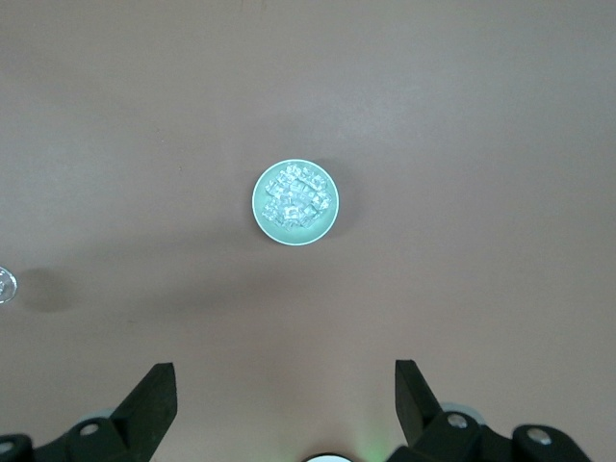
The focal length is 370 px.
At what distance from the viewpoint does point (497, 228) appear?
637 mm

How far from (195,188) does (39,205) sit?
0.898ft

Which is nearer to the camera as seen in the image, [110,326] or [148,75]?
[148,75]

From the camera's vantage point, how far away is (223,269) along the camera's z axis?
2.144ft

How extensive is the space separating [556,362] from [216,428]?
25.79 inches

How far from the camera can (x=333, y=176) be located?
62.3cm

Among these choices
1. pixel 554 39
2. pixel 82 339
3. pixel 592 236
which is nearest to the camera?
pixel 554 39

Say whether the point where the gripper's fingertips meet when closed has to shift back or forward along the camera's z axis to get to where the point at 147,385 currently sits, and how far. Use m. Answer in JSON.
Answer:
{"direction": "back", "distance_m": 0.036}

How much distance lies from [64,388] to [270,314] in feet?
1.393

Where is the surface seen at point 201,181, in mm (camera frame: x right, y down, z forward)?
(-182, -86, 626)

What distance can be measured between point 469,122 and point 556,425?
1.971 ft

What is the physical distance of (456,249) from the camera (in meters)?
0.645

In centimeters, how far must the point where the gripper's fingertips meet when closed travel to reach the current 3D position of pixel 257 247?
49.0

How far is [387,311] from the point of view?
0.666m

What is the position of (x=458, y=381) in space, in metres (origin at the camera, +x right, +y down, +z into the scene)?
(0.278, 0.279, 0.693)

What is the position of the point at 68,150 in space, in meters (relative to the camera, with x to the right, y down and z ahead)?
(-0.403, -0.137, 0.617)

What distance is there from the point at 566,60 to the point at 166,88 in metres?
0.640

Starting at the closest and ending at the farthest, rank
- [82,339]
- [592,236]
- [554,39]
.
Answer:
1. [554,39]
2. [592,236]
3. [82,339]

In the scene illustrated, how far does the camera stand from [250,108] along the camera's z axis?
1.980 ft

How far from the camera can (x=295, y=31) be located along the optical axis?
1.906ft

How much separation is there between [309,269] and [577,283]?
0.478 m

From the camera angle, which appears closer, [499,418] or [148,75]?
[148,75]

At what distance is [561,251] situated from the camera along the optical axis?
0.644 metres

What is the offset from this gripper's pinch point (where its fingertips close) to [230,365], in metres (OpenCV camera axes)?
(-0.137, 0.186, 0.525)

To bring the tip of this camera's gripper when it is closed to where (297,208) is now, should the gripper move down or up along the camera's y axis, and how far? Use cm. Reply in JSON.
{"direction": "up", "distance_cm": 9.9}

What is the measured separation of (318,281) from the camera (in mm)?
656

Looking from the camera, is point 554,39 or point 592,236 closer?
point 554,39
